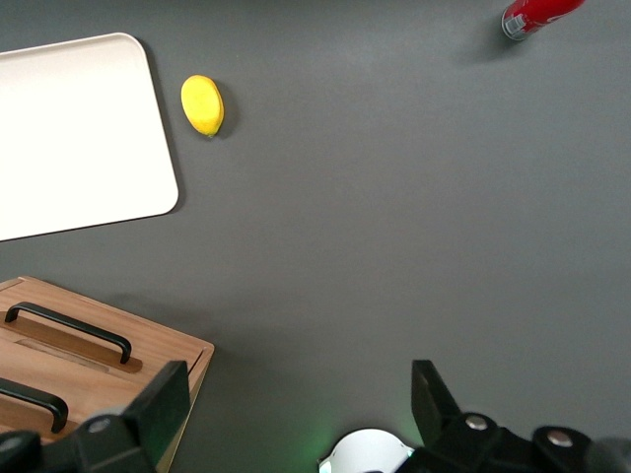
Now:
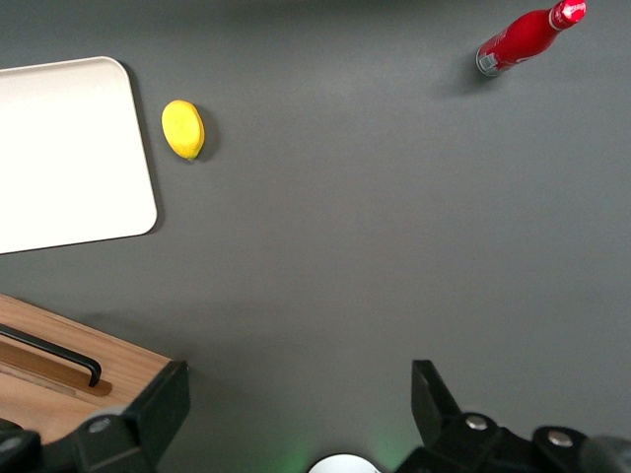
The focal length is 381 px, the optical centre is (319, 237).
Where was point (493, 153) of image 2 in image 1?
[519, 121]
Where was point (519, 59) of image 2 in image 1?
[549, 18]
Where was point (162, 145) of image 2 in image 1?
[181, 122]
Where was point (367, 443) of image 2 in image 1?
[392, 419]
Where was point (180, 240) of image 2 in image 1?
[203, 219]
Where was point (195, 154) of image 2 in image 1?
[215, 130]
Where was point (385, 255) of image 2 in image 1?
[409, 229]
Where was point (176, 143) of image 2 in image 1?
[197, 119]
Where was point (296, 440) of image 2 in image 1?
[322, 416]
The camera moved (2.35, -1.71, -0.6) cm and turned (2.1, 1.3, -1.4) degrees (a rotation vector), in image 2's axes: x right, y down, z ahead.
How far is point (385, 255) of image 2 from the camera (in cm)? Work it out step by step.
In image 1: (409, 229)
Lens distortion: small
With the camera's turn undone = (409, 229) rotated by (-2.1, -1.3, 1.4) degrees = (400, 245)
Disparity in x = 400 − 385 = 15 px
Pixels from centre = 400 − 319 = 81 px
Depth = (focal length × move right − pixels from centre × move ahead) / disparity = (381 × 2.35 − 81 × (-0.6)) / 15 = (895.35 − (-48.6)) / 15 = 943.95 / 15 = 62.9 cm
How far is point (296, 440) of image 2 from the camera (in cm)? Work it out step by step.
In image 1: (322, 416)
Lens distortion: small
With the camera's turn undone = (322, 416) rotated by (-2.1, -1.3, 1.4) degrees = (309, 433)
Disparity in x = 309 − 296 = 13 px
Pixels from centre = 309 − 319 = -10 px
Depth = (focal length × move right − pixels from centre × move ahead) / disparity = (381 × 2.35 − (-10) × (-0.6)) / 13 = (895.35 − 6) / 13 = 889.35 / 13 = 68.4 cm
